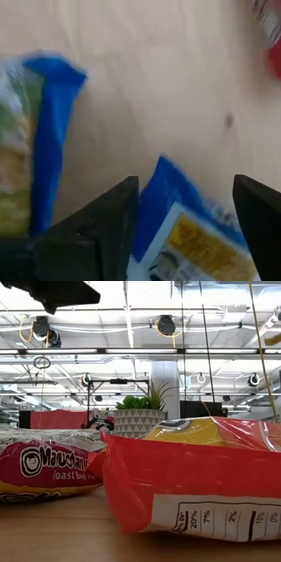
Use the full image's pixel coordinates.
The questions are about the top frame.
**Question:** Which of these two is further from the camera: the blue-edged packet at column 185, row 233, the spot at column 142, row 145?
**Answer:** the spot at column 142, row 145

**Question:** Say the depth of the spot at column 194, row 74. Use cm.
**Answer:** 11.4 centimetres

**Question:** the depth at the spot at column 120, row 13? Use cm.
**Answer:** 10.8 centimetres

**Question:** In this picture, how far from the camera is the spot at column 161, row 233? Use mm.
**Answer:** 94 millimetres

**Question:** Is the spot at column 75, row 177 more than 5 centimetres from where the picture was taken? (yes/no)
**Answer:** yes

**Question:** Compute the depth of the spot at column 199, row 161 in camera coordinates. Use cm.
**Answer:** 11.7 centimetres

